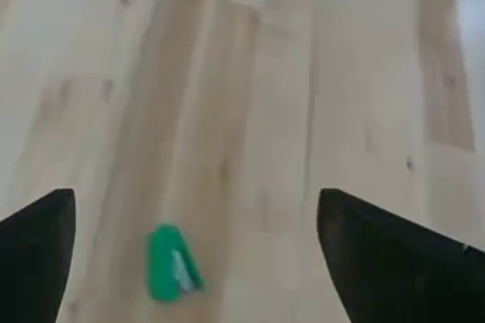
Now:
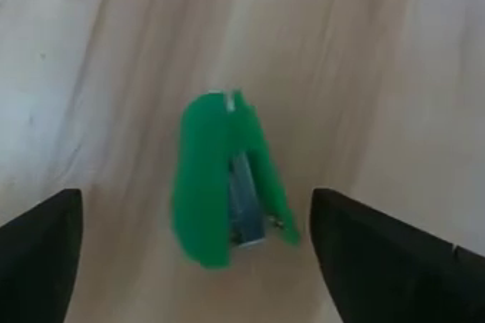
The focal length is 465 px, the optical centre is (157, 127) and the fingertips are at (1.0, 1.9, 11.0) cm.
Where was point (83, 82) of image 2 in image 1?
[102, 227]
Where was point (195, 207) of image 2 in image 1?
[160, 274]
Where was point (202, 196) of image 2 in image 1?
[162, 269]
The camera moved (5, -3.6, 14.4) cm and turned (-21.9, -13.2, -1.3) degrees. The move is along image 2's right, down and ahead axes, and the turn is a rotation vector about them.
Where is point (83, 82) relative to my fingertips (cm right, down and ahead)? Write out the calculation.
In image 1: (102, 227)
Lens distortion: small
With the camera's turn undone = (102, 227) rotated by (21.9, 13.2, 1.3) degrees = (211, 46)
Shift in x = 211 − 83 = 128 px
Pixels from centre = 211 − 157 = 54 px
Depth = (focal length × move right − pixels from centre × move ahead) ÷ shift = (465 × 5 − 54 × 14.4) ÷ 128 = (2325 − 777.6) ÷ 128 = 1547.4 ÷ 128 = 12.1 cm
Right of the camera = (x − centre x) × depth ÷ focal length = (83 − 157) × 12.1 ÷ 465 = -1.9 cm
Down from the camera = (y − centre y) × depth ÷ focal length = (82 − 127) × 12.1 ÷ 465 = -1.2 cm
From the fingertips = (right, down, depth) − fingertips = (-1.9, -1.2, 12.1) − (1.0, 1.9, 11.0) = (-2.9, -3.1, 1.1) cm
Between the fingers? no
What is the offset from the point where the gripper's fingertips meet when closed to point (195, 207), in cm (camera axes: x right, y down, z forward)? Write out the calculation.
In image 1: (160, 274)
Lens distortion: small
With the camera's turn undone = (160, 274) rotated by (21.9, 13.2, 1.3) degrees = (267, 94)
Shift in y = 94 − 207 = -113 px
Pixels from centre = 94 − 127 = -33 px
Depth = (focal length × move down − pixels from centre × move ahead) ÷ shift = (465 × (-3.6) − (-33) × 14.4) ÷ (-113) = (-1674 − (-475.2)) ÷ (-113) = -1198.8 ÷ (-113) = 10.6 cm
Right of the camera = (x − centre x) × depth ÷ focal length = (195 − 157) × 10.6 ÷ 465 = 0.9 cm
Down from the camera = (y − centre y) × depth ÷ focal length = (207 − 127) × 10.6 ÷ 465 = 1.8 cm
From the fingertips = (right, down, depth) − fingertips = (0.9, 1.8, 10.6) − (1.0, 1.9, 11.0) = (-0.1, -0.1, -0.4) cm
Between the fingers? yes
